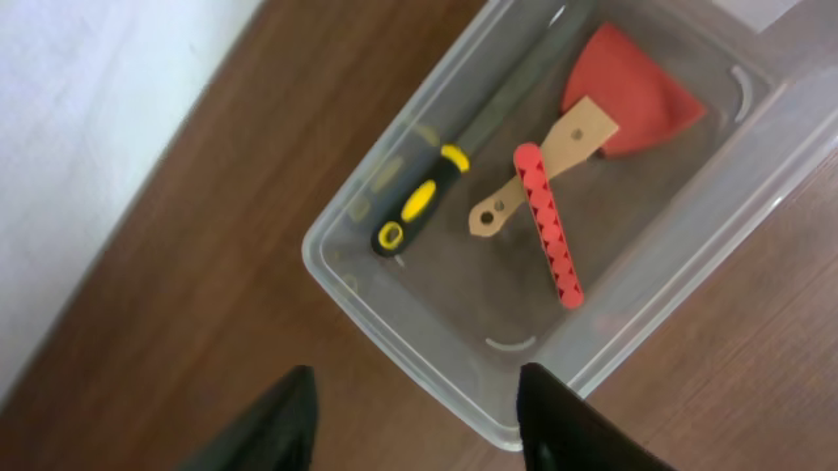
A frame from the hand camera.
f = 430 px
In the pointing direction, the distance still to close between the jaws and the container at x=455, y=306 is 0.218 m.
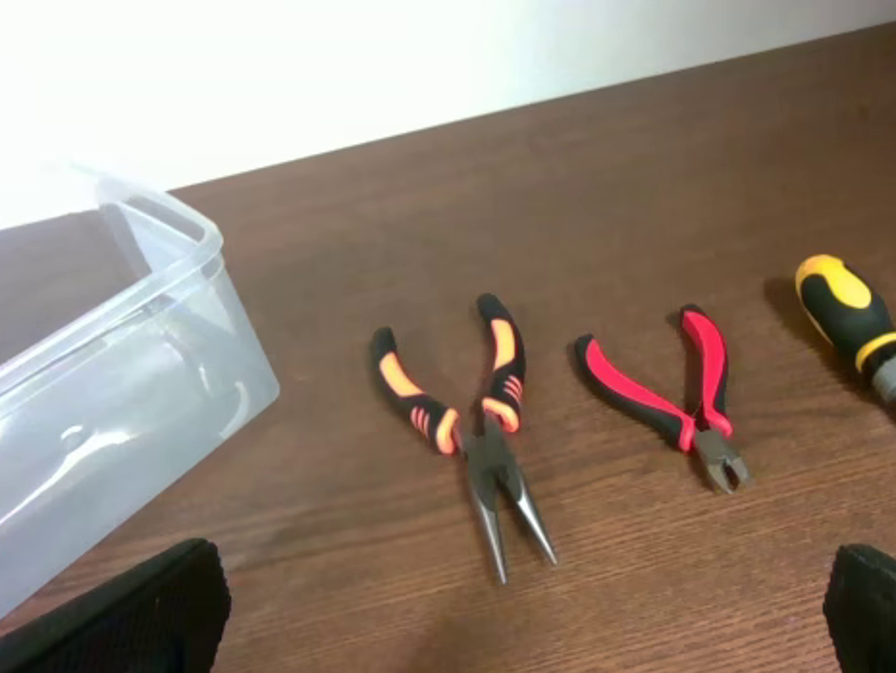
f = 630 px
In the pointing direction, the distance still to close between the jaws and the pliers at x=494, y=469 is 0.148 m.
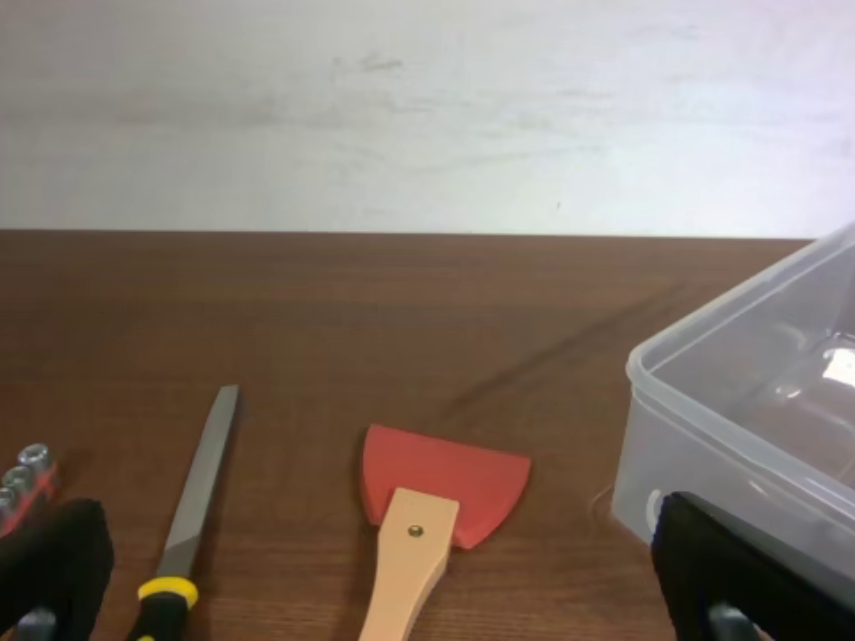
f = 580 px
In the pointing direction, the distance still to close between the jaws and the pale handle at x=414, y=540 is 0.131 m.
